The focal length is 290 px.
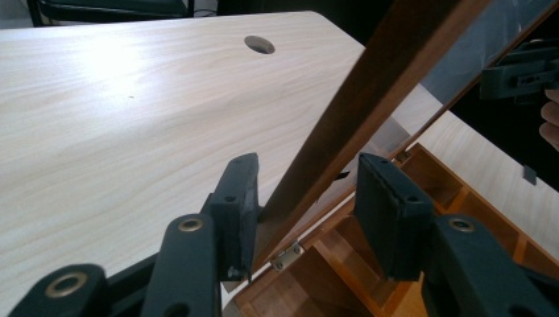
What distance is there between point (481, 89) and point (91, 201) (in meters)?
0.312

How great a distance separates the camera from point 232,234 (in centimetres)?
7.2

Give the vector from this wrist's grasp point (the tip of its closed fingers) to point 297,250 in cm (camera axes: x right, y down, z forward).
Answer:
(0.2, 5.3, 7.6)

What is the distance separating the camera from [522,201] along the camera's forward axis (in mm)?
413

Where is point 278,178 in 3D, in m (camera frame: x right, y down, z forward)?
(-0.001, 0.020, 0.284)

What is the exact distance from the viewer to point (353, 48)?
56.4cm

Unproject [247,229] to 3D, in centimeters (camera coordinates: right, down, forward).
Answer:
(-0.9, 2.0, 8.0)

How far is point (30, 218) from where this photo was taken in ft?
0.624

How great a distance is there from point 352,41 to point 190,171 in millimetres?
472

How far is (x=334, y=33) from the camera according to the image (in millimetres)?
575

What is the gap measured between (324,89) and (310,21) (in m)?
0.226

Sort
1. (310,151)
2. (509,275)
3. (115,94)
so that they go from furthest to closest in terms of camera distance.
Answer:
1. (115,94)
2. (310,151)
3. (509,275)

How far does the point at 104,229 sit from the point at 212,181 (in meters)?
0.090

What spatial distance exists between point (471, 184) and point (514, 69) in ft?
0.753

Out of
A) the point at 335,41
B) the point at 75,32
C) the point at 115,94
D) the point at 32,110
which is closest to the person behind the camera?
the point at 32,110

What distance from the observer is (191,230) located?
0.217 ft

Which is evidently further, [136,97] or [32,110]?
[136,97]

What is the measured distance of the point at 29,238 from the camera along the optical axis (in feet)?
0.601

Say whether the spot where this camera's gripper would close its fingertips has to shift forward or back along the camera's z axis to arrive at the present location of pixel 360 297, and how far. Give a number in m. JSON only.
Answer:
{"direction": "forward", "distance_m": 0.064}

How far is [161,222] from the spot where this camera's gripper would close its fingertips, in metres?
0.150

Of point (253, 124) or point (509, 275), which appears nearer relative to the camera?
point (509, 275)

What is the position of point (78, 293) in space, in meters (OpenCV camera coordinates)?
(-0.036, 0.024, 0.051)

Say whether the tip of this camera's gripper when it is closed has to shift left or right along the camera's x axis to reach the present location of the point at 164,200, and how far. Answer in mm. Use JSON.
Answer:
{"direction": "left", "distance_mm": 103}

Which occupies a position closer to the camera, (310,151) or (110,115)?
(310,151)

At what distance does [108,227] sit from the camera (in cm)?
20.3

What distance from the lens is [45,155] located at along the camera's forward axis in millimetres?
221

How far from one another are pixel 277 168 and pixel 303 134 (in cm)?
7.0
